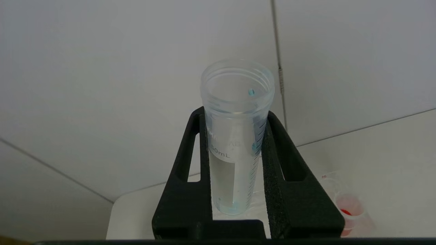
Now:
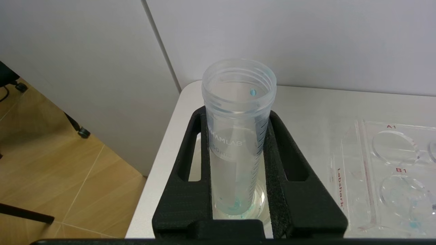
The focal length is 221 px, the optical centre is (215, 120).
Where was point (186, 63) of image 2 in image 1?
[111, 190]
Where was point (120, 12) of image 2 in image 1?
[56, 181]
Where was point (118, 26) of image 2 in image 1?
[58, 187]
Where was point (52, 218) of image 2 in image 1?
out of view
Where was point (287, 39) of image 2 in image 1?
[157, 166]
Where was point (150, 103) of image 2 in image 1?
[104, 215]
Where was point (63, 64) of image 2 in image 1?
[28, 214]
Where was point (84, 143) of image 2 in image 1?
out of view
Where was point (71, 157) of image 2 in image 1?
out of view
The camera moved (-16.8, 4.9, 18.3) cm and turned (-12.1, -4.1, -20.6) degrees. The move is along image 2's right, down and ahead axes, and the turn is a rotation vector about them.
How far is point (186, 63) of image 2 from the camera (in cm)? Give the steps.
Match in image 1: (111, 190)
Lens distortion: small
With the camera's turn undone = (111, 190) rotated by (12.1, 4.1, 20.6) degrees = (123, 105)
Parallax in x = 123 - 186 = -63 px
Pixels from centre = 123 - 215 = -92 px
Depth = (focal length · move right - pixels from centre · move ahead) / parallax = (221 · (-16.8) - (-92) · 18.3) / (-63) = (-3712.8 - (-1683.6)) / (-63) = -2029.2 / (-63) = 32.2 cm
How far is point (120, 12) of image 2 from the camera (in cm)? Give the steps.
Match in image 1: (56, 181)
Lens distortion: small
With the camera's turn undone = (56, 181) rotated by (12.1, 4.1, 20.6) degrees = (77, 79)
Parallax in y = 79 - 12 = 67 px
Pixels from centre = 79 - 120 = -41 px
Depth = (focal length · move down - pixels from centre · move ahead) / parallax = (221 · 4.9 - (-41) · 18.3) / 67 = (1082.9 - (-750.3)) / 67 = 1833.2 / 67 = 27.4 cm
